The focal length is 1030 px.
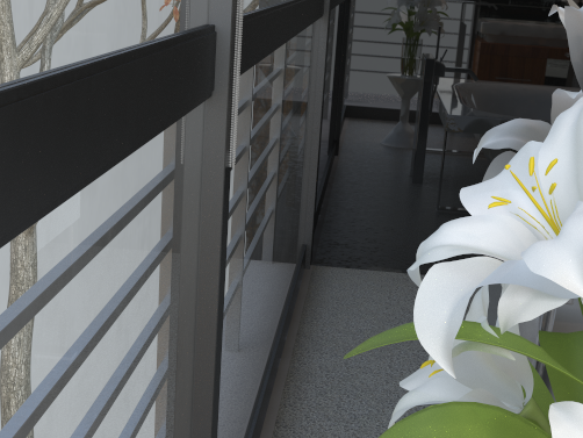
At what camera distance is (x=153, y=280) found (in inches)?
53.8

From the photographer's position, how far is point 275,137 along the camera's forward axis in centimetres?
352

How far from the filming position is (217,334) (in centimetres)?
147

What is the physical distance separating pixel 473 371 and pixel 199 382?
0.76 meters

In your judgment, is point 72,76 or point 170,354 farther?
point 170,354

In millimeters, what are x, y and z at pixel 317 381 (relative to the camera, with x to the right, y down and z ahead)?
(77, 478, 3004)

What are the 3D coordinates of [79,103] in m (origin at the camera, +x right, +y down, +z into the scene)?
(-0.15, -0.08, 0.75)

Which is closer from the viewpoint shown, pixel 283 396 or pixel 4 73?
pixel 283 396

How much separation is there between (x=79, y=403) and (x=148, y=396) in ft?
3.08

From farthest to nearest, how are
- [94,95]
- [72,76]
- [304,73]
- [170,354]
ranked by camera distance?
[304,73] → [170,354] → [94,95] → [72,76]

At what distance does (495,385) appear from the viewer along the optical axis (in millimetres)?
799

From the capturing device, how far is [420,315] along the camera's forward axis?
25.0 inches

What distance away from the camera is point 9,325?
3109 millimetres

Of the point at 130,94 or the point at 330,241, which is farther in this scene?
the point at 330,241

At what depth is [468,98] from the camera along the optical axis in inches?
157

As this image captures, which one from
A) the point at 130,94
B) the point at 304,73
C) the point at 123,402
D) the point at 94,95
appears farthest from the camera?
the point at 304,73

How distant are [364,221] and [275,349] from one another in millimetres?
1282

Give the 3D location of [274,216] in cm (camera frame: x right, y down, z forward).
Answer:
(-6, -1, 365)

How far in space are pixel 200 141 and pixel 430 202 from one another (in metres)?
1.99

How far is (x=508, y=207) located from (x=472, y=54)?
10.9 feet

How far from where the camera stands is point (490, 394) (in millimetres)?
792

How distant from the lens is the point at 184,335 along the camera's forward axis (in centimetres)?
215

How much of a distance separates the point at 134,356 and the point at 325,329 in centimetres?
120
